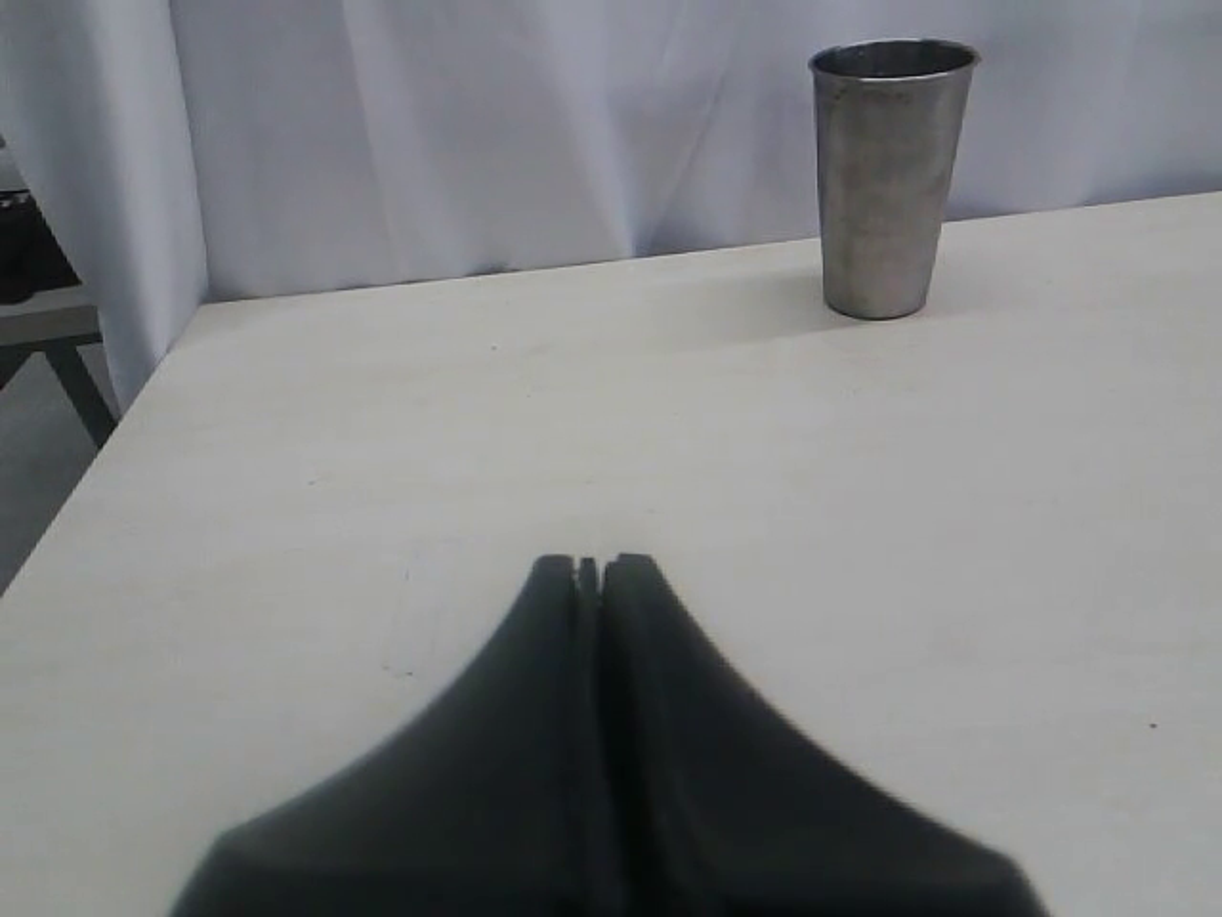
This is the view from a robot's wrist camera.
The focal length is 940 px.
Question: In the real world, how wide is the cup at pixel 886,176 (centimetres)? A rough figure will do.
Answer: ~7 cm

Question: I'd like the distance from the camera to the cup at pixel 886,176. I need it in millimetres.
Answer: ~514 mm

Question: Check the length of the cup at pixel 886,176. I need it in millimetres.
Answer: ~158 mm

